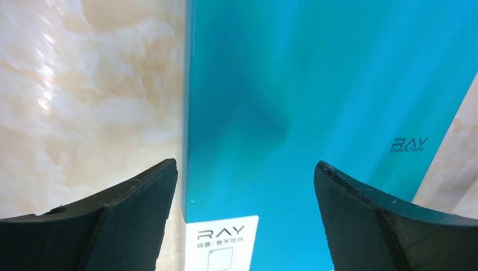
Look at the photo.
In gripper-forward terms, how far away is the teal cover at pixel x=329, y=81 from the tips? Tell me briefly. Estimated 0.054 meters.
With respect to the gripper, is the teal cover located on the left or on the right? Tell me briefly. Right, judging by the image.
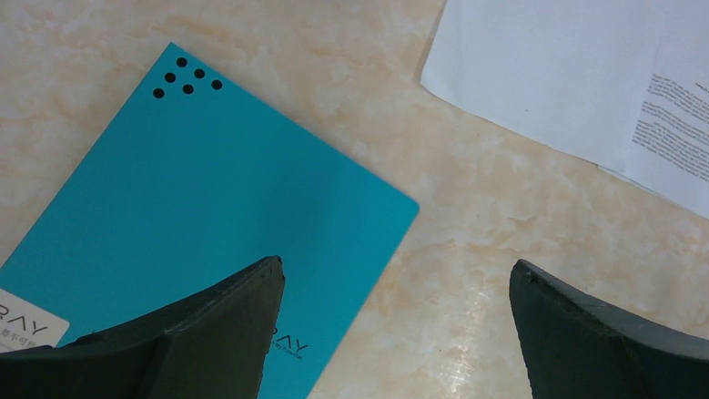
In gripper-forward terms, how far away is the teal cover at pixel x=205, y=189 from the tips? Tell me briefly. Estimated 0.131 meters.
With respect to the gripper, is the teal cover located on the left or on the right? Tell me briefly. Left, judging by the image.
